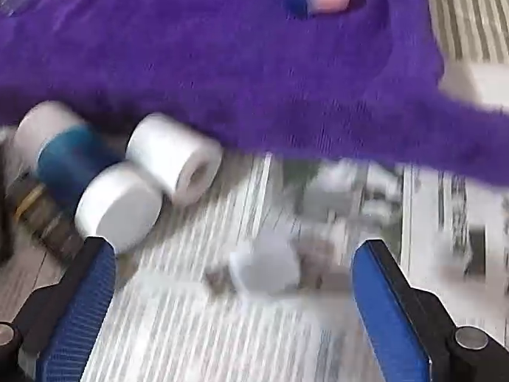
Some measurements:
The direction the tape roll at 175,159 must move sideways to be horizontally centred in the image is right.
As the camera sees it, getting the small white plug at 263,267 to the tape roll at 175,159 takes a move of 3.5 cm left, 3.7 cm up and 2.4 cm forward.
